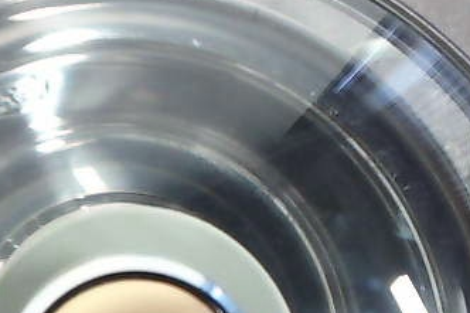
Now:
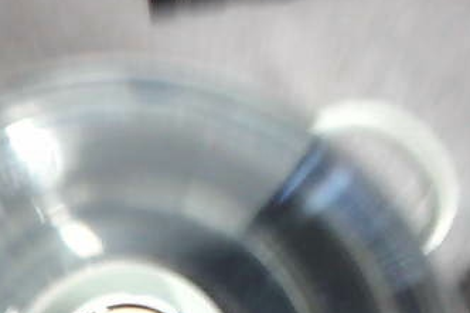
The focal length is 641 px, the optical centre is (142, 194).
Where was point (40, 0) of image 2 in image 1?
out of view
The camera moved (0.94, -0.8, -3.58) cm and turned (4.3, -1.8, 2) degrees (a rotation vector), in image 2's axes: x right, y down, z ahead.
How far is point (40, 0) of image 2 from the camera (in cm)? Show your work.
Same point in image 1: out of view, so can't triangulate
Estimated depth ≈ 43.0 cm
